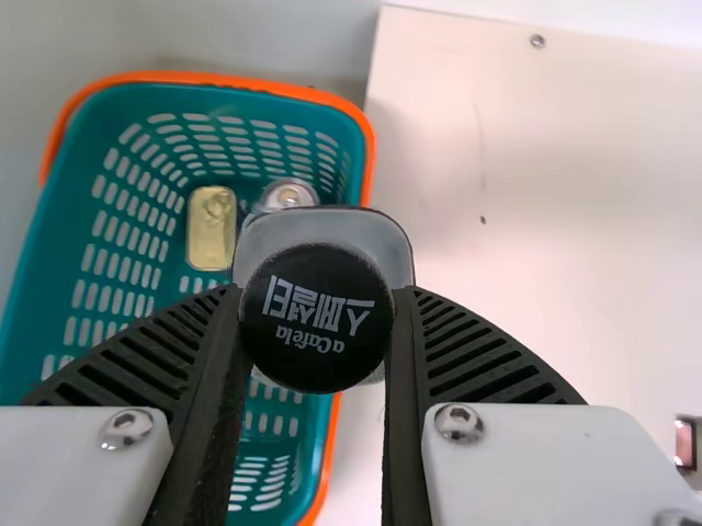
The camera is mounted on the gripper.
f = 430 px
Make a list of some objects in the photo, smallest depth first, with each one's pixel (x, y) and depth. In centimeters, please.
1. teal plastic basket: [104, 250]; 41.6 cm
2. yellow rectangular object: [211, 240]; 49.1 cm

